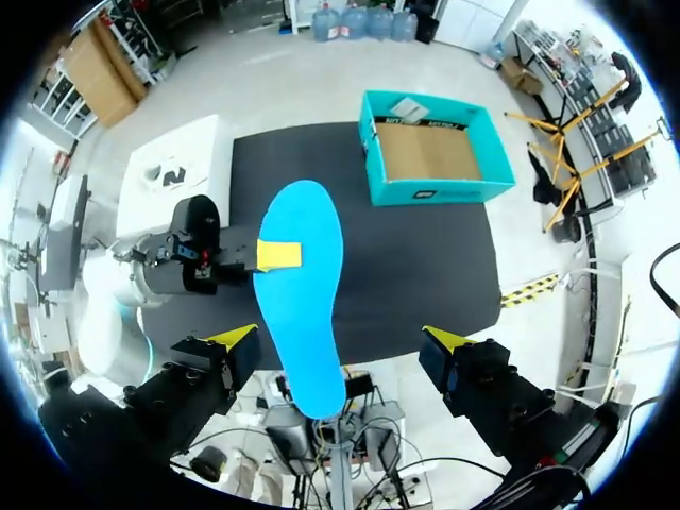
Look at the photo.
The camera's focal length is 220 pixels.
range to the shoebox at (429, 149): 626 mm
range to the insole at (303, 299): 205 mm
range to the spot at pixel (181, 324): 534 mm
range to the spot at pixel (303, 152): 619 mm
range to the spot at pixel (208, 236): 225 mm
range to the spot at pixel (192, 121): 1501 mm
